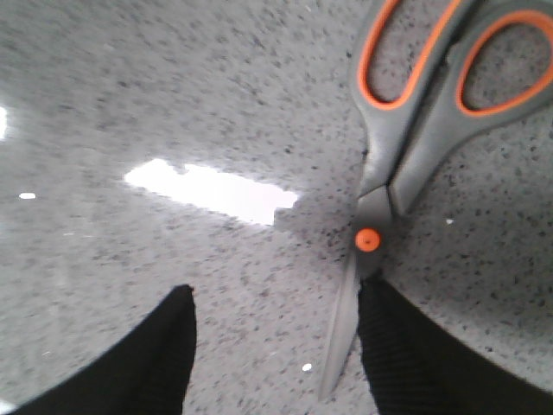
| range to the scissors at (x=406, y=147) | 17.6 centimetres |
| the point at (x=104, y=221) distance from lens | 21.8 centimetres |
| straight-line distance the scissors at (x=406, y=147) to the point at (x=170, y=392) | 13.0 centimetres |
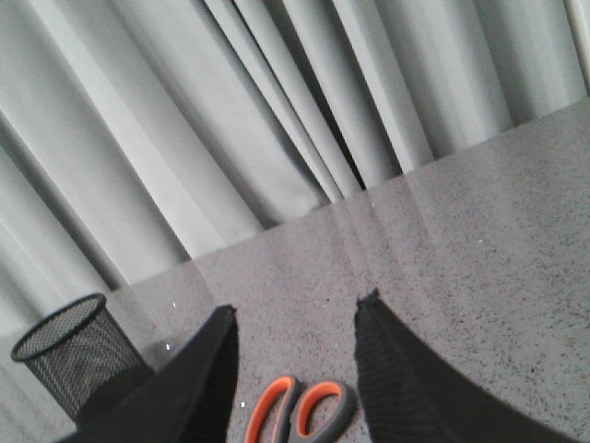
| range to the scissors at (x=304, y=416) | 30.8 centimetres |
| the point at (x=25, y=199) distance from lens | 70.0 centimetres |
| straight-line distance the point at (x=230, y=188) to the scissors at (x=304, y=416) | 43.7 centimetres |
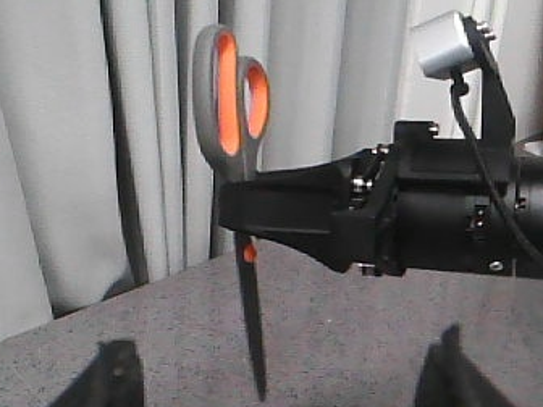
| range to the scissors at (x=249, y=333) | 40.0 centimetres |
| the point at (x=529, y=338) distance from lens | 76.5 centimetres |
| straight-line distance the point at (x=86, y=13) to the scissors at (x=249, y=333) | 38.8 centimetres |
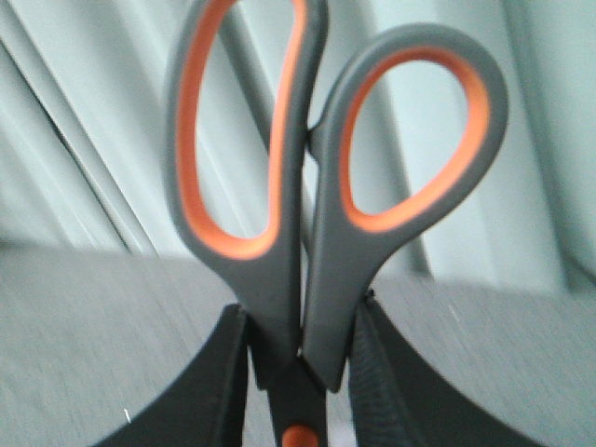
| range to the scissors at (x=280, y=308) | 11.2 centimetres |
| the point at (x=569, y=379) distance from lens | 35.7 centimetres |
| straight-line distance the scissors at (x=280, y=308) to the point at (x=492, y=115) | 6.8 centimetres |
